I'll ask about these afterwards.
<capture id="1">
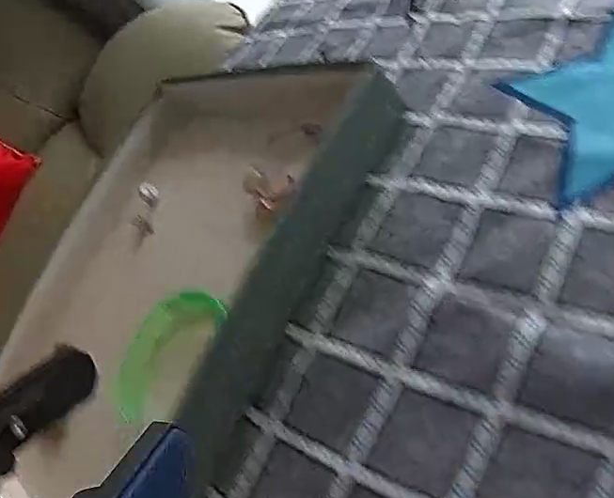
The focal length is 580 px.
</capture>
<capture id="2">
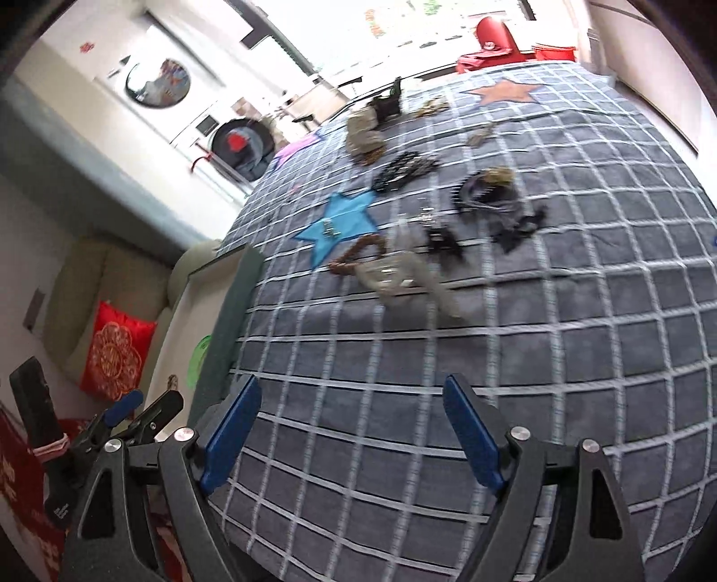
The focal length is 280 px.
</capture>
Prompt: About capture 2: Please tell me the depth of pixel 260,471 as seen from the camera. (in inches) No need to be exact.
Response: 8 inches or so.

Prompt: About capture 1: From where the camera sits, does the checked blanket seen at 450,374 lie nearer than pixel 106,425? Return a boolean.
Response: true

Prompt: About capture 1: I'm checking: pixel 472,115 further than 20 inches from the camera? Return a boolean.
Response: false

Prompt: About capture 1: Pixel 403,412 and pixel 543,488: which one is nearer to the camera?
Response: Looks like pixel 543,488.

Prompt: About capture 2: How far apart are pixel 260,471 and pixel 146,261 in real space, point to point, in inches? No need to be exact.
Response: roughly 49 inches

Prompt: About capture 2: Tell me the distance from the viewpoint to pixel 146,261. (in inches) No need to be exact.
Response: Around 40 inches.

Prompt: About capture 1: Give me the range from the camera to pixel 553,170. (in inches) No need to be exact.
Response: Around 8 inches.

